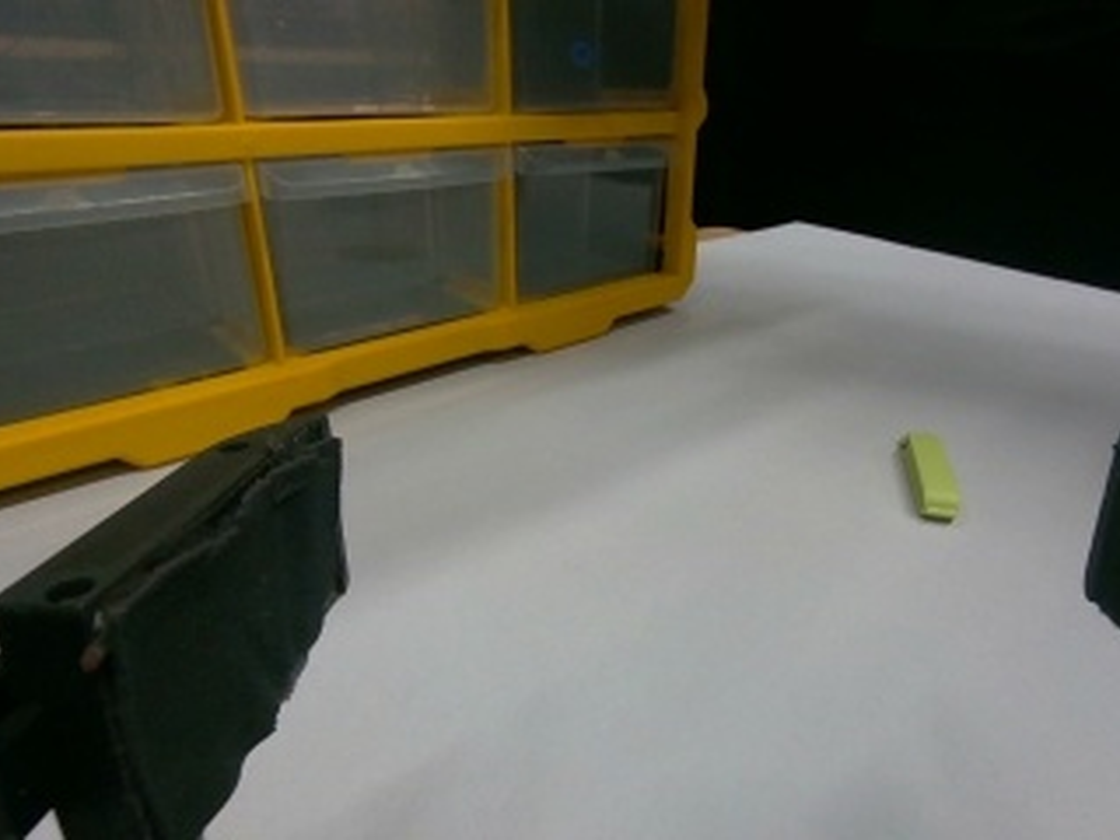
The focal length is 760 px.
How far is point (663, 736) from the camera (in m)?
0.189
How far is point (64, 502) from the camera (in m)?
0.265
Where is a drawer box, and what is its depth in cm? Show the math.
Position in the image: (75, 278)
Opposite edges: (68, 180), (86, 404)
Size in pixels = √((86 − 68)² + (404 − 180)²) = 225 px
Physical size ≈ 8.1 cm
Distance from the camera = focal length × physical size / size in pixels = 760 × 8.1 / 225 = 27.4 cm
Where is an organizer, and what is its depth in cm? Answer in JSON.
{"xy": [260, 201], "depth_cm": 29.2}
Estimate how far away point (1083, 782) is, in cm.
18.3
